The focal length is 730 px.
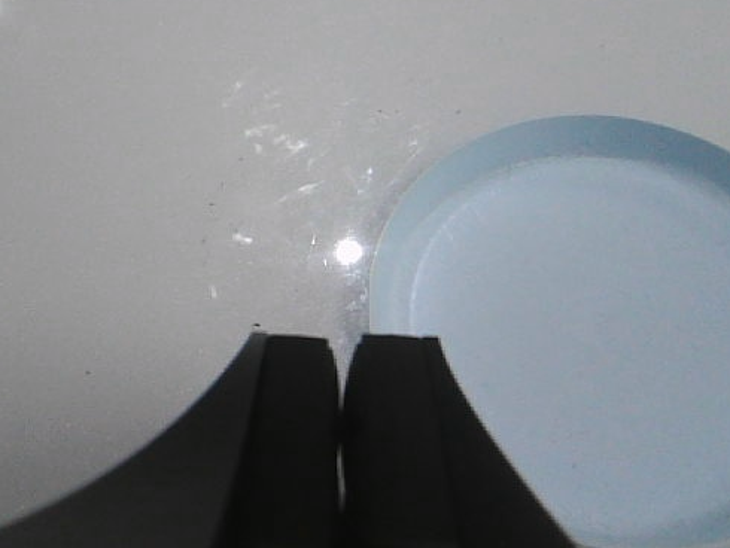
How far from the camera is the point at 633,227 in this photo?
0.327 meters

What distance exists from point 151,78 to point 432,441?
0.359 meters

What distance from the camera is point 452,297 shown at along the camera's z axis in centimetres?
31.8

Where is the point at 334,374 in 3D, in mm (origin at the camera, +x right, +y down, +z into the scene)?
(-4, 14, 104)

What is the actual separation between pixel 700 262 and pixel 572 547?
0.273 metres

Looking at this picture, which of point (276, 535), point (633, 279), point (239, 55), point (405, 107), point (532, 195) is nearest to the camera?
point (276, 535)

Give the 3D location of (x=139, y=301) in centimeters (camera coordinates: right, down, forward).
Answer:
(-10.2, 1.2, 33.1)

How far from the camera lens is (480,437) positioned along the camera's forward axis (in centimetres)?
9.1

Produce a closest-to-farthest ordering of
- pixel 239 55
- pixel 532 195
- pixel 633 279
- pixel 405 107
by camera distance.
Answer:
pixel 633 279 < pixel 532 195 < pixel 405 107 < pixel 239 55

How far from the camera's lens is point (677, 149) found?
334 mm

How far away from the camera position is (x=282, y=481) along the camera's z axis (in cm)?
8.1

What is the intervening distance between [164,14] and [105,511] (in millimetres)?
406

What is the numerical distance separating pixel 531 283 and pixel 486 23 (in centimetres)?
16.2

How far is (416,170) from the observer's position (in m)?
0.353

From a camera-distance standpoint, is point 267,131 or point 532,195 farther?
point 267,131

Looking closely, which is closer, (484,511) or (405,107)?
(484,511)

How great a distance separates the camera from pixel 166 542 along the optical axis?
65mm

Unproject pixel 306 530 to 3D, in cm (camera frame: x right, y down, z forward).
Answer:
(-0.6, 2.5, 7.4)

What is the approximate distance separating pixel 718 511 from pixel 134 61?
354 mm

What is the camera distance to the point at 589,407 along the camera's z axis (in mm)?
290

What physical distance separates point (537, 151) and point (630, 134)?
42mm

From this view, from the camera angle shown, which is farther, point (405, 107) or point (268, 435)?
point (405, 107)

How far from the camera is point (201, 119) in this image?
380mm
